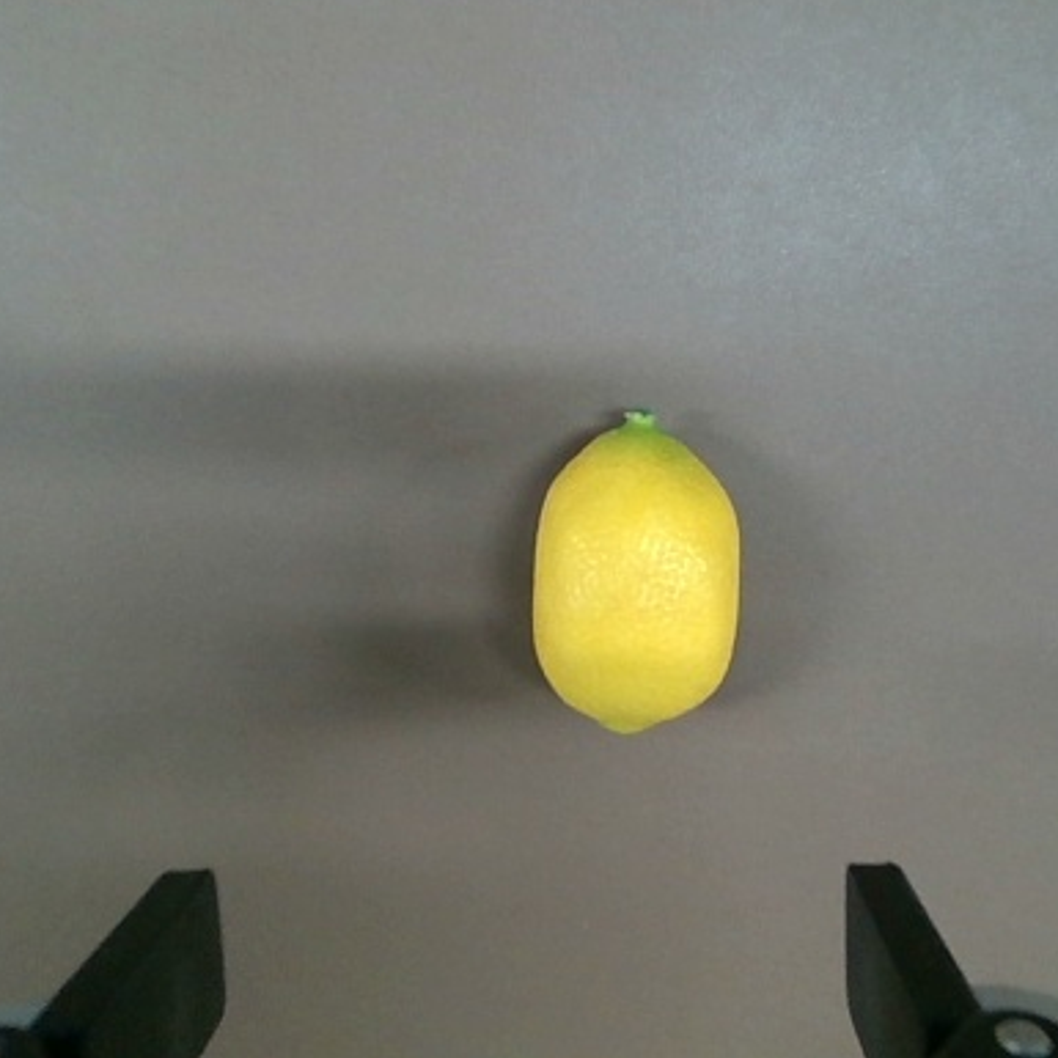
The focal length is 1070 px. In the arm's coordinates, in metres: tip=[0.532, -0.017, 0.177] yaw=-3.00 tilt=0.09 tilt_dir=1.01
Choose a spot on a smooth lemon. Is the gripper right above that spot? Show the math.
Smooth lemon: pixel (638, 575)
Going straight down, the gripper lands at: (587, 625)
Error right in the picture: about 0.014 m
Error up in the picture: about 0.014 m
Picture right, in the arm's axes = (cos(yaw), sin(yaw)) = (cos(-3.00), sin(-3.00)) = (-0.990, -0.141)
Picture up, in the arm's axes = (-sin(yaw), cos(yaw)) = (0.141, -0.990)
Move = error right * picture right + error up * picture up = 0.014 * (-0.990, -0.141) + 0.014 * (0.141, -0.990) = (-0.012, -0.016) m
New position = tip + move = (0.532, -0.017) + (-0.012, -0.016) = (0.520, -0.033) m
Length of the move = sqrt((-0.012)^2 + (-0.016)^2) = 0.02000 m
Lined up (within 0.02 m)? 0.02000 >= 0.02, so no
